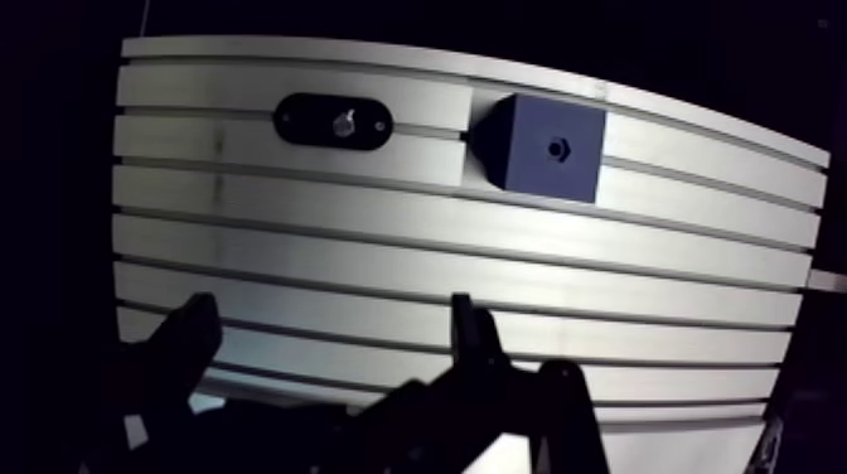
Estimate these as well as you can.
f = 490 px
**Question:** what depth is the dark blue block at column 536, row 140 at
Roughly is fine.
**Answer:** 0.35 m.

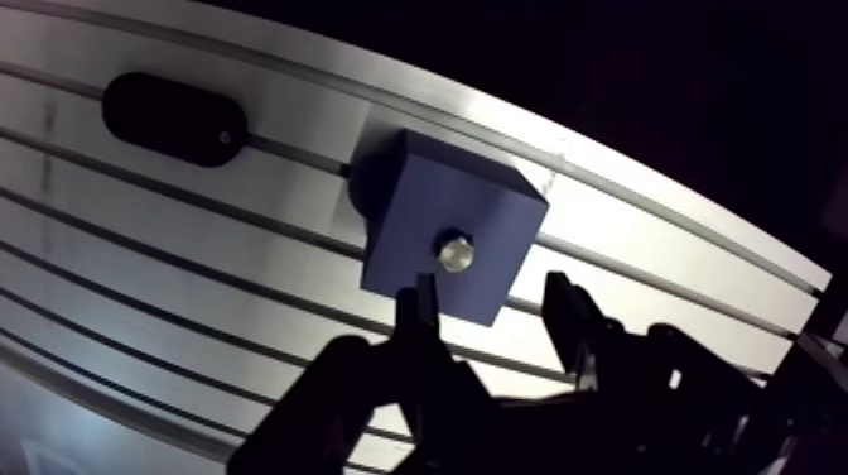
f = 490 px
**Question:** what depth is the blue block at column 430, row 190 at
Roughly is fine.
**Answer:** 0.23 m.

